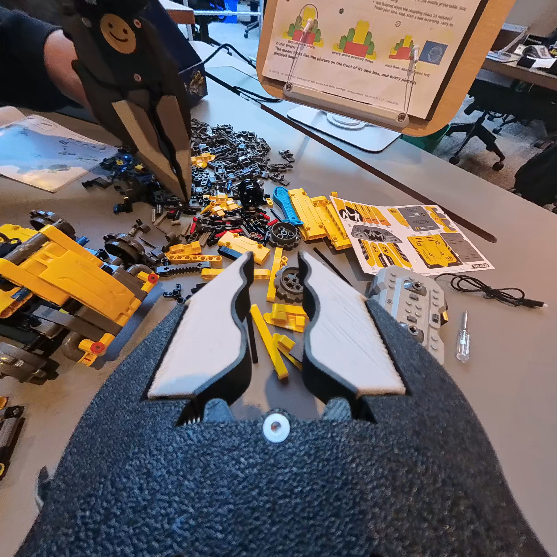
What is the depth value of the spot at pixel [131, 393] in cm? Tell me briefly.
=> Approximately 6.2 cm.
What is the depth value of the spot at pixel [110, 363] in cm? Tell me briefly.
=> Approximately 18.6 cm.
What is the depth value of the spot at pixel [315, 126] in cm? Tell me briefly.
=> Approximately 48.6 cm.
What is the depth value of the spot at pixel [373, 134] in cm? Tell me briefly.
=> Approximately 49.2 cm.
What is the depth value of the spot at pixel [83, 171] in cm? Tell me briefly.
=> Approximately 32.3 cm.
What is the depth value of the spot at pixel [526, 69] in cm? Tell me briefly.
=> Approximately 97.8 cm.
